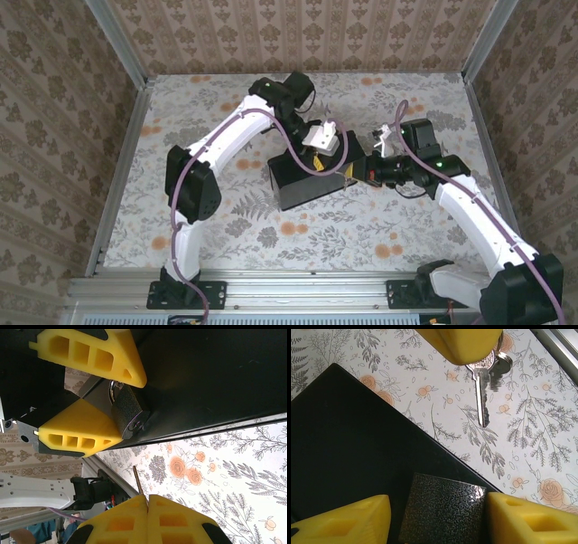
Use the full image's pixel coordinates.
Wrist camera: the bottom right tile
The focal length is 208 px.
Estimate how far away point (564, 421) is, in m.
0.274
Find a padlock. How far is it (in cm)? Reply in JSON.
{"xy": [441, 515], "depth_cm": 8.5}
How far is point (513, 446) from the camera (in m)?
0.271
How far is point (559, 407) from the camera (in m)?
0.280
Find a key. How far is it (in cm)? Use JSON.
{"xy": [481, 398], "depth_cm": 8.9}
